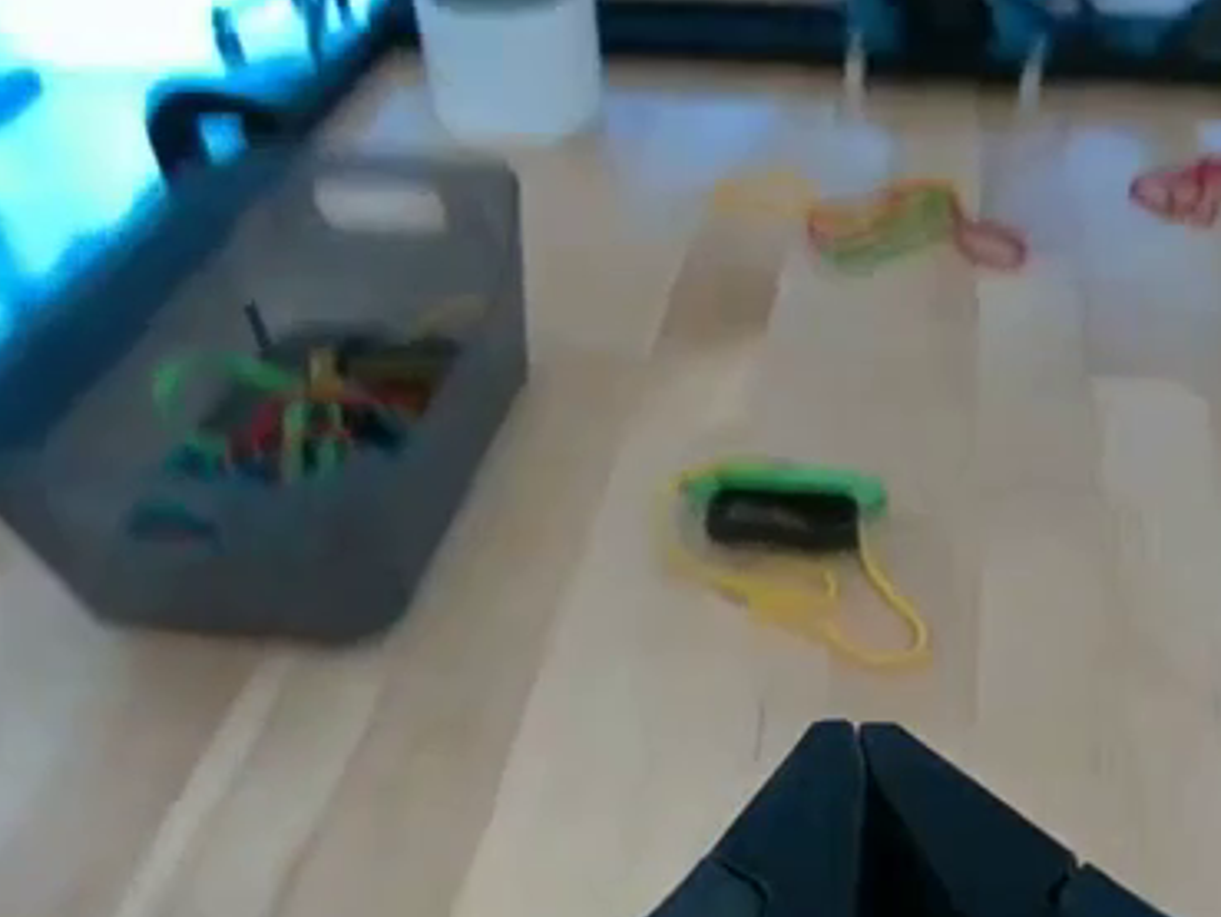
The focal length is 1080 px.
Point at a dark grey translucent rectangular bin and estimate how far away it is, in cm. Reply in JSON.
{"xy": [299, 557], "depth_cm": 32.0}
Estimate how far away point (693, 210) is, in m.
0.56
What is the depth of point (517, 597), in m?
0.37
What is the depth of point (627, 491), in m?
0.41
